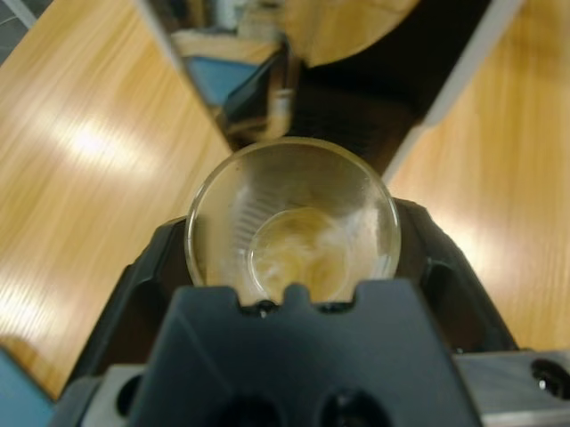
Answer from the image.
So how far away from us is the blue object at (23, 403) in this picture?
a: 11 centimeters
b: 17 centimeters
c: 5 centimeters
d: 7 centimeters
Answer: b: 17 centimeters
